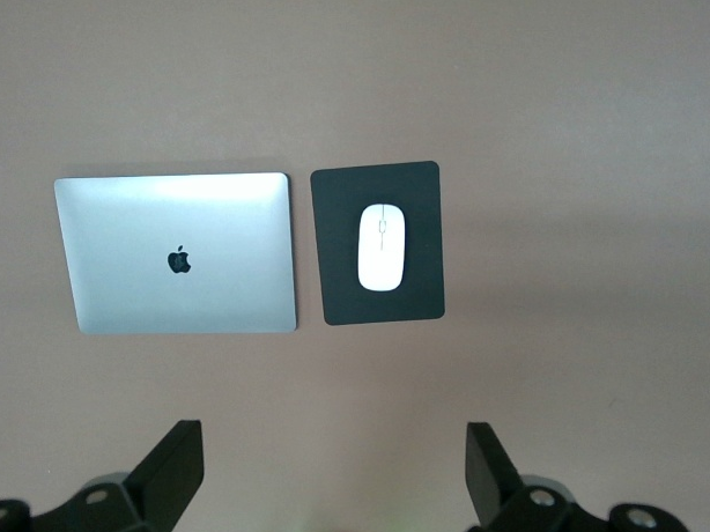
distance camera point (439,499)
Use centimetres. It's about 66.5 centimetres away.
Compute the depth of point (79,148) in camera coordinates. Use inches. Maybe 22.8 inches.
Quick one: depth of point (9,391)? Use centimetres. That's 65.0 centimetres.
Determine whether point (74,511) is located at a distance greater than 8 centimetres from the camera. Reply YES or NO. YES.
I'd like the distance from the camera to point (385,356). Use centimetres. About 62.2 centimetres.
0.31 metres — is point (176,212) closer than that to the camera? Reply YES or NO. NO.
